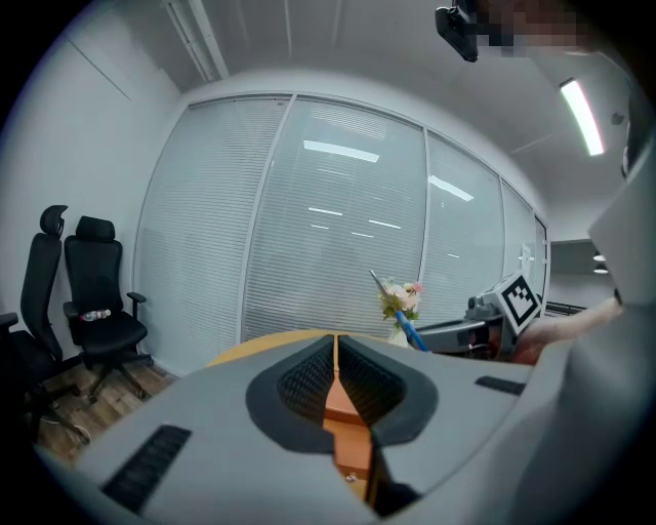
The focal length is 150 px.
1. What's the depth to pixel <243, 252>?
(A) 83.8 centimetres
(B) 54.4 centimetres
A
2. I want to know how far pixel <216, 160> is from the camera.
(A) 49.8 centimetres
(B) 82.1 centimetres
B
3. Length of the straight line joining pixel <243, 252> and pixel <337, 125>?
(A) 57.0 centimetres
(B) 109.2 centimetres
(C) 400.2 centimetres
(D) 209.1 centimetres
B
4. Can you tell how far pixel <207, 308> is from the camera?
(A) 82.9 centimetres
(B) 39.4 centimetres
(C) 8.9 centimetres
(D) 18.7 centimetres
A
